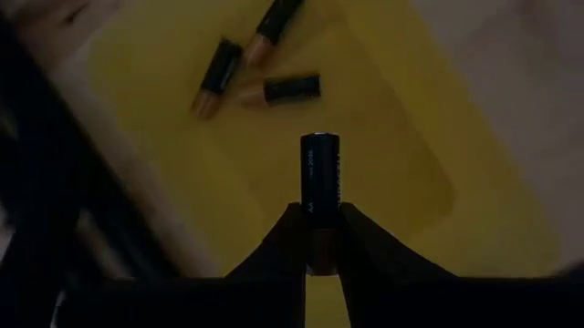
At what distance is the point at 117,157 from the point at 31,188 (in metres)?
0.051

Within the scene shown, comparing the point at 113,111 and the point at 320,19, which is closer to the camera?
the point at 320,19

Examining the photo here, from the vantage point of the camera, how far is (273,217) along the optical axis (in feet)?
0.633

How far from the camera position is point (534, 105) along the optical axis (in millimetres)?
169

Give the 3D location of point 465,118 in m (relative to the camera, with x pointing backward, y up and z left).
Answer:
(-0.174, 0.028, -0.102)

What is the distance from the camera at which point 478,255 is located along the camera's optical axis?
0.603 feet

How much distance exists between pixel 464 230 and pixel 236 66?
6.83 inches

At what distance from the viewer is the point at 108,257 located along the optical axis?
0.191 meters

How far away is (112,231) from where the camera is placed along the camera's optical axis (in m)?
0.188

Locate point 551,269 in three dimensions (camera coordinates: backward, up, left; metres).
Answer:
(-0.181, -0.063, -0.159)

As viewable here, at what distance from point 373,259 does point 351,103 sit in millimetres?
129

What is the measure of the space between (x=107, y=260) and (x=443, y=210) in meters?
0.217

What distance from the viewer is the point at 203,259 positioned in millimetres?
202

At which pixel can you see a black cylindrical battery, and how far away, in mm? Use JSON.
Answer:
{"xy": [320, 182], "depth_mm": 95}

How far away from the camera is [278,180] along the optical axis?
190mm

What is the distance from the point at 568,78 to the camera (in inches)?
6.53
